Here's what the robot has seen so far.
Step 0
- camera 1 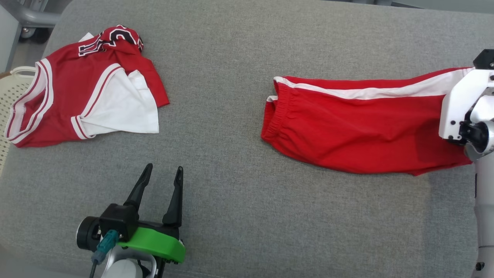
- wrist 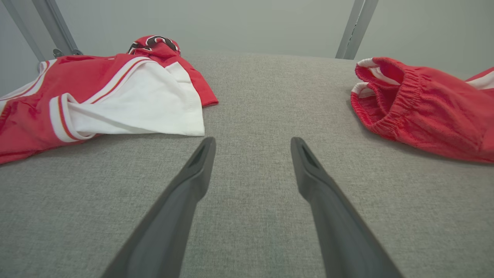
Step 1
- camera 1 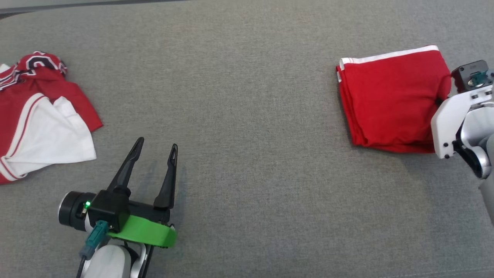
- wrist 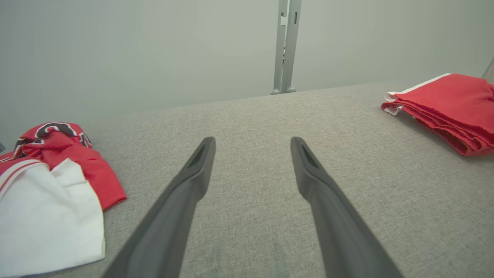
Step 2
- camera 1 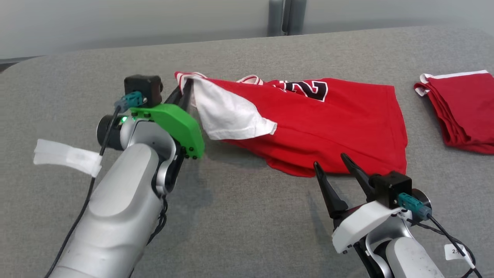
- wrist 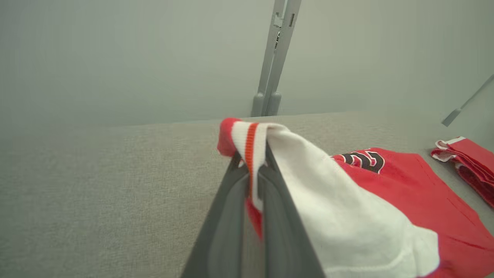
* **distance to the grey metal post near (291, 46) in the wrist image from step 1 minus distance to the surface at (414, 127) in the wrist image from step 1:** 397 mm
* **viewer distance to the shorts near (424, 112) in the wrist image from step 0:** 175 mm
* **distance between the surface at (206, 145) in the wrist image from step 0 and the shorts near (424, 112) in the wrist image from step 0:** 209 mm
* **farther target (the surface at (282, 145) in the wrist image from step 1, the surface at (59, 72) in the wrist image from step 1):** the surface at (59, 72) in the wrist image from step 1
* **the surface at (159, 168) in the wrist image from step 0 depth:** 169 mm
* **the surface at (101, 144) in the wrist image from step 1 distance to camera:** 267 mm
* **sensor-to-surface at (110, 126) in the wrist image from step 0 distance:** 176 mm
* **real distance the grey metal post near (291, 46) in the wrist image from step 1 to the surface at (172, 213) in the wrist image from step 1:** 727 mm
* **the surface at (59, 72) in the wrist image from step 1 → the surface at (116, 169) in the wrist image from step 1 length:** 540 mm
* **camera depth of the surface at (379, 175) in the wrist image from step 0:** 172 mm
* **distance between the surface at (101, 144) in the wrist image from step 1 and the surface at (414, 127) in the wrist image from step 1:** 468 mm
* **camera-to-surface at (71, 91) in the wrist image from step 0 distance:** 189 mm
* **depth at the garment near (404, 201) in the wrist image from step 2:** 265 mm
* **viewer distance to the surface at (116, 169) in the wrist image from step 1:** 224 mm
